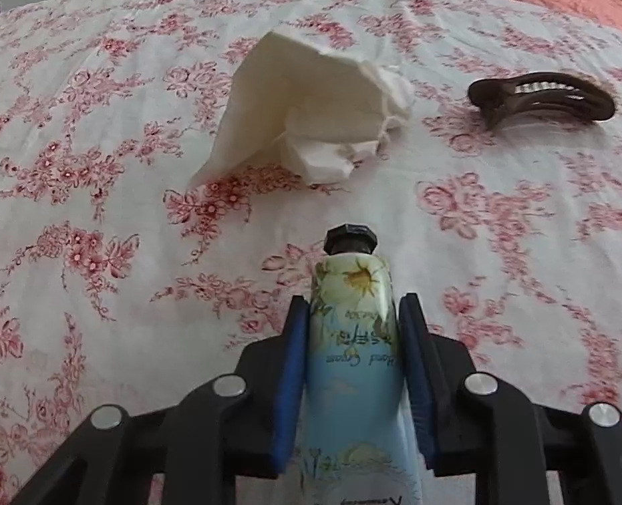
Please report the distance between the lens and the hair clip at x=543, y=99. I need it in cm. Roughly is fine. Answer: 20
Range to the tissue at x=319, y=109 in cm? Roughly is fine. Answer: 14
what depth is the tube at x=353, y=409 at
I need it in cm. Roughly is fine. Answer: 9
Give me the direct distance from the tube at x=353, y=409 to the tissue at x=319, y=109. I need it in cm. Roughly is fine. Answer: 10
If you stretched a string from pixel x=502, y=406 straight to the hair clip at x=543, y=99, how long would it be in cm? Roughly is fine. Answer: 20
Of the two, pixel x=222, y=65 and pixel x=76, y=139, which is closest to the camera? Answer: pixel x=76, y=139
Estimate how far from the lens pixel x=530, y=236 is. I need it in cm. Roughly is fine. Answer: 16
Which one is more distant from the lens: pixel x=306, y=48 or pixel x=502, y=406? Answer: pixel x=306, y=48
